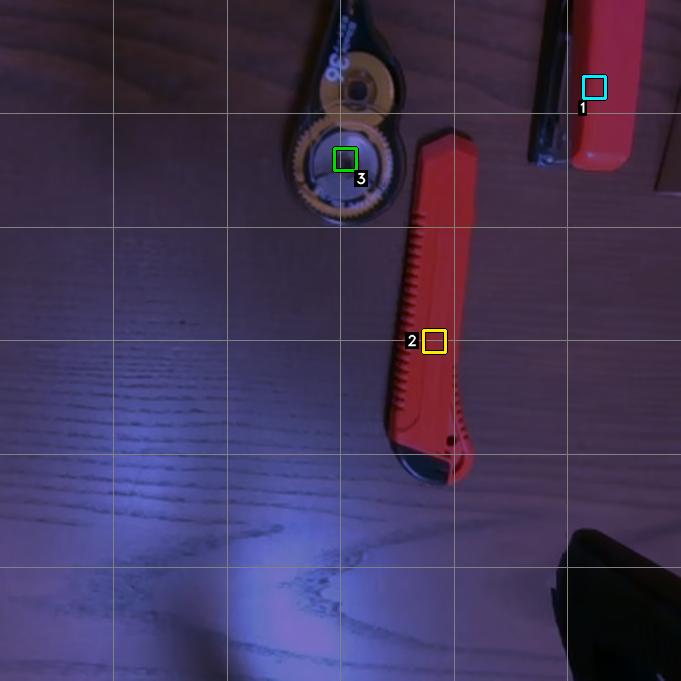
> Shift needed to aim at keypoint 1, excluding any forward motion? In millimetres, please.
right 116 and up 58
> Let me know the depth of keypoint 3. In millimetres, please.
241
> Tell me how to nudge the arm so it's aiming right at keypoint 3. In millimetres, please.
right 29 and up 30
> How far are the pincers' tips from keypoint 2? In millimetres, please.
181
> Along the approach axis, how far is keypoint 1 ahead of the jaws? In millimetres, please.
164
